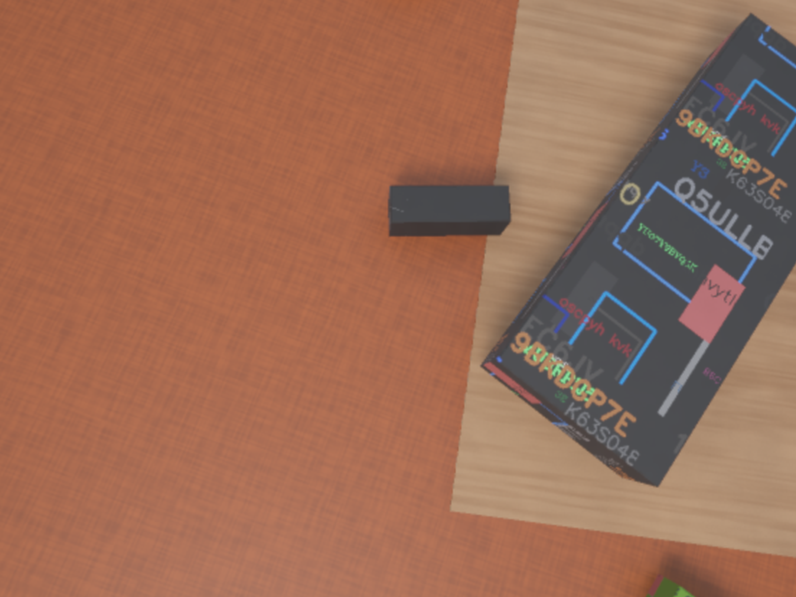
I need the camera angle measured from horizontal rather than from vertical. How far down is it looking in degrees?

80 deg

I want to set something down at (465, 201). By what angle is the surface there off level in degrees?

0 deg

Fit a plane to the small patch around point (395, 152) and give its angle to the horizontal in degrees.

0 deg

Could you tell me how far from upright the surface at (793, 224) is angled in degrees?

90 deg

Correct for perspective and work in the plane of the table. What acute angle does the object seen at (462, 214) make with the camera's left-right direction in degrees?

2 deg

